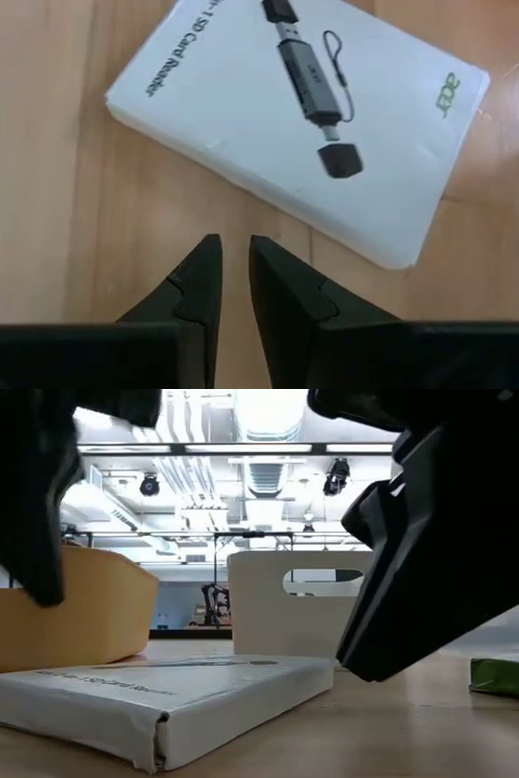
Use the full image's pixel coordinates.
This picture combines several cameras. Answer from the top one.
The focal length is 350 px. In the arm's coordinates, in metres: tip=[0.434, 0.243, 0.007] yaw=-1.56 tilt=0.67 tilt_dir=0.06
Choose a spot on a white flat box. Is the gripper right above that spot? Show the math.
White flat box: pixel (296, 120)
Spot straight below the gripper: (240, 258)
Error right in the image ≈ 0.019 m
Error up in the image ≈ 0.044 m
Image right, in the arm's axes = (cos(yaw), sin(yaw)) = (cos(-1.56), sin(-1.56)) = (0.011, -1.000)
Image up, in the arm's axes = (-sin(yaw), cos(yaw)) = (1.000, 0.011)
Move = error right × image right + error up × image up = 0.019 × (0.011, -1.000) + 0.044 × (1.000, 0.011) = (0.044, -0.019) m
Target = tip + move = (0.434, 0.243) + (0.044, -0.019) = (0.478, 0.224) m
Length of the move = √(0.044² + (-0.019)²) = 0.048 m
Lined up (within 0.02 m)? 0.048 ≥ 0.02, so no
